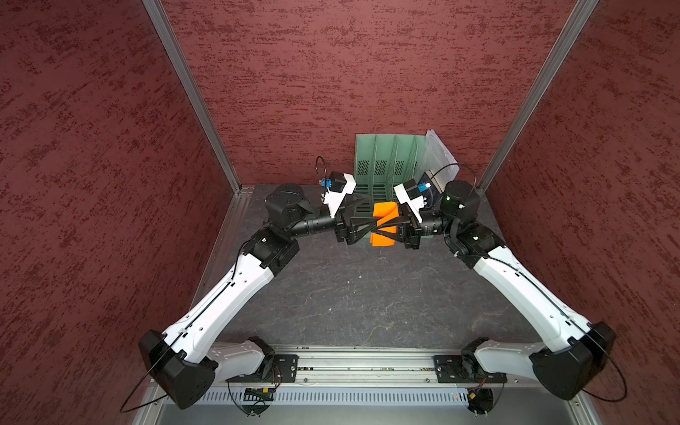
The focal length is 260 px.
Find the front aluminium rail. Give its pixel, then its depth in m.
(321, 367), 0.770 m
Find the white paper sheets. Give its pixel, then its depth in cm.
(438, 160), 98.5 cm
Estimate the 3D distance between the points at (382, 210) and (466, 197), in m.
0.171
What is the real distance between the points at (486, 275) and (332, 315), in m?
0.531
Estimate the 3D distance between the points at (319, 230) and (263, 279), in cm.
14.7
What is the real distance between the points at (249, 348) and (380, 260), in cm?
53.6
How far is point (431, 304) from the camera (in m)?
0.883
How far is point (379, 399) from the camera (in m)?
0.713
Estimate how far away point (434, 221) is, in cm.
56.1
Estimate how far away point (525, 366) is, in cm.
50.3
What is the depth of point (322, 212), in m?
0.538
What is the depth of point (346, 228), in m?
0.530
